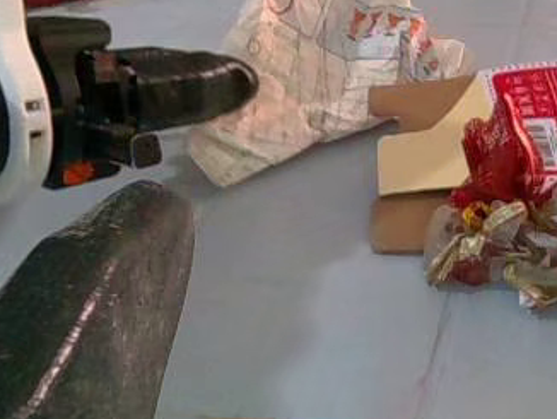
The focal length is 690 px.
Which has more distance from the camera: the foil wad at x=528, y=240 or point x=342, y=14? I'd go with point x=342, y=14.
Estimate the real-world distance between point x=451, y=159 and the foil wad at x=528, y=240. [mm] Close to 65 mm.
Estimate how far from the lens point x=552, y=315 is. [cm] That's 24.6 cm.
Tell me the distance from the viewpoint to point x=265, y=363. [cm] Depth: 24.0 cm.
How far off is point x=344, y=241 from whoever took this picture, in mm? Around 288 mm.
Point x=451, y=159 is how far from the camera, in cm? About 28.8 cm.
